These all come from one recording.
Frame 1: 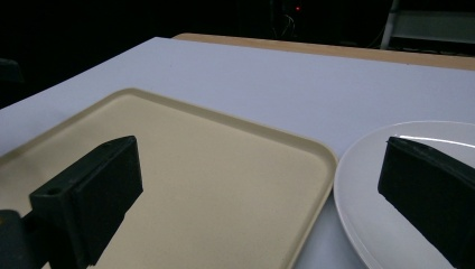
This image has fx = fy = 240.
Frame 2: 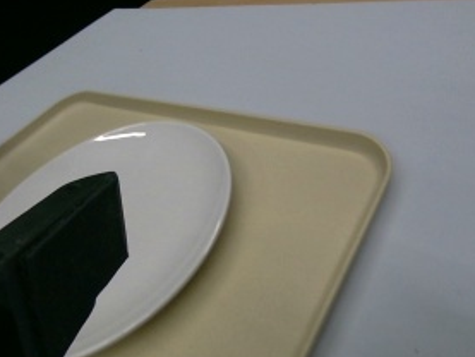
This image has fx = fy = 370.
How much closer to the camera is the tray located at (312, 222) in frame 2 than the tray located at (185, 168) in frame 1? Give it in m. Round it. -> 0.04 m
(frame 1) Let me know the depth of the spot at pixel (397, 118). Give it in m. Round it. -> 0.28 m
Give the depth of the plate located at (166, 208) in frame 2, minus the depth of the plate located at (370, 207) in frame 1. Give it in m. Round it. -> 0.08 m
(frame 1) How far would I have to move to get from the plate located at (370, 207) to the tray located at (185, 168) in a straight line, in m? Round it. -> 0.18 m
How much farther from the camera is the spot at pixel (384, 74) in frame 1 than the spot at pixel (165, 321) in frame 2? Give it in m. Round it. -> 0.15 m
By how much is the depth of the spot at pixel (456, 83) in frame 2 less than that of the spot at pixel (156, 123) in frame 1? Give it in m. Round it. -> 0.07 m
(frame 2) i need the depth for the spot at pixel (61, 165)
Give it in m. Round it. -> 0.34 m
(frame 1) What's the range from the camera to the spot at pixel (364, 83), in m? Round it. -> 0.35 m
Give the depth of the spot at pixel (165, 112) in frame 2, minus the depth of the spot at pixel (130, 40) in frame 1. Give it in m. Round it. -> -0.82 m
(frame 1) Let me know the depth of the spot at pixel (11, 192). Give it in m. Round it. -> 0.28 m
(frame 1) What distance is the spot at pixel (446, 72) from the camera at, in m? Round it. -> 0.34 m
